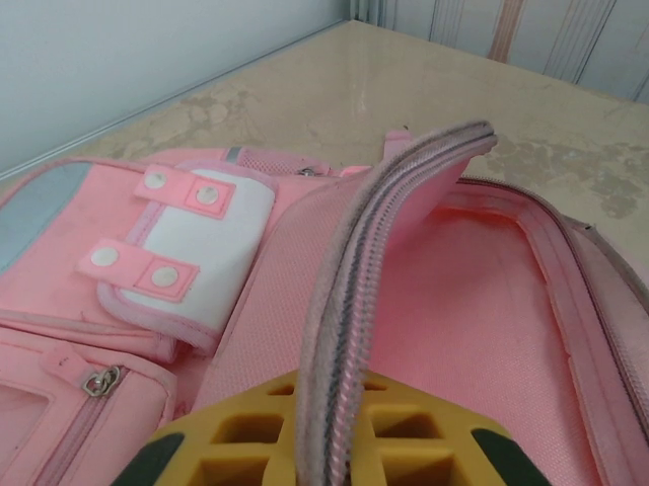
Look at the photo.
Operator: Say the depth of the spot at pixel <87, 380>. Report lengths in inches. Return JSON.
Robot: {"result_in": 6.8}
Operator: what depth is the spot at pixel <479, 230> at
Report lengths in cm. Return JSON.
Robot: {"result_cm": 21.2}
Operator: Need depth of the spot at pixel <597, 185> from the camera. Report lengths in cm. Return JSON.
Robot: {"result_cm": 36.3}
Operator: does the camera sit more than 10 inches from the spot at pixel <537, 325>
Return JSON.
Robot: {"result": false}
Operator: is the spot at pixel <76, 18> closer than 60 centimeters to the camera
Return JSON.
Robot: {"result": true}
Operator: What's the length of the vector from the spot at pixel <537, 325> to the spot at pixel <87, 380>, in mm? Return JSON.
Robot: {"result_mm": 203}
